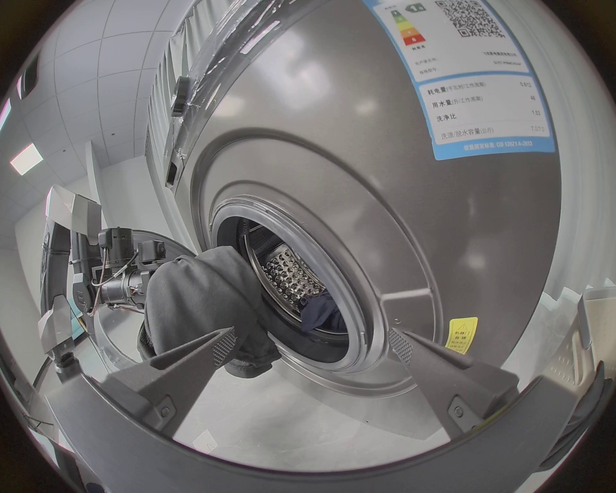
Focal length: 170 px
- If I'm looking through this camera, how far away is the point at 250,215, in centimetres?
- 17.4 centimetres
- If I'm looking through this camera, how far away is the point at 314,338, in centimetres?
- 33.9 centimetres
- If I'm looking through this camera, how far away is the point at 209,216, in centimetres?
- 27.2 centimetres
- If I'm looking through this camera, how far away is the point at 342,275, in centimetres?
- 13.9 centimetres
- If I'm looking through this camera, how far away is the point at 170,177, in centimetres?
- 30.2 centimetres
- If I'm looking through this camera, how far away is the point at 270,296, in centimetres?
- 42.2 centimetres
